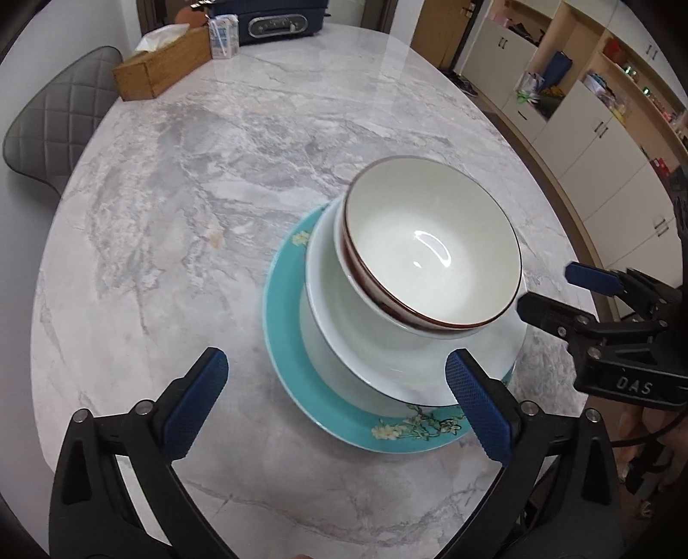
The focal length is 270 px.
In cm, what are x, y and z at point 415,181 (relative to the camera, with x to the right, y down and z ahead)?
(5.2, -6.1, 16.0)

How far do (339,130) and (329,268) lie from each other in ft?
0.85

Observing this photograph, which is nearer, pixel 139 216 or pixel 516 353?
pixel 516 353

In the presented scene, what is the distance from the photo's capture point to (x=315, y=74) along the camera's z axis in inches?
15.48

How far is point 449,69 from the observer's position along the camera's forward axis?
2.35 m

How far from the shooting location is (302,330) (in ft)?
0.59

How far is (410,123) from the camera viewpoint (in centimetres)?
35.3

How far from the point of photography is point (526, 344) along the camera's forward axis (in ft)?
0.75

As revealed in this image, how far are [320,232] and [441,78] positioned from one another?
0.63 meters

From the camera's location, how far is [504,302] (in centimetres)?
12.5

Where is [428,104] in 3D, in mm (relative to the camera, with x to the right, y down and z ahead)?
(169, -314, 395)

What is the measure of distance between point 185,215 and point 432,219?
234 mm

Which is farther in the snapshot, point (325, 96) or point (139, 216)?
point (325, 96)

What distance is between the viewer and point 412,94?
1.327ft

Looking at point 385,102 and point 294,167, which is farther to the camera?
point 385,102

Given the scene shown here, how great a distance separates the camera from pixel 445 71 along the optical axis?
2360mm

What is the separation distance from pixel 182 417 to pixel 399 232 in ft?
0.46
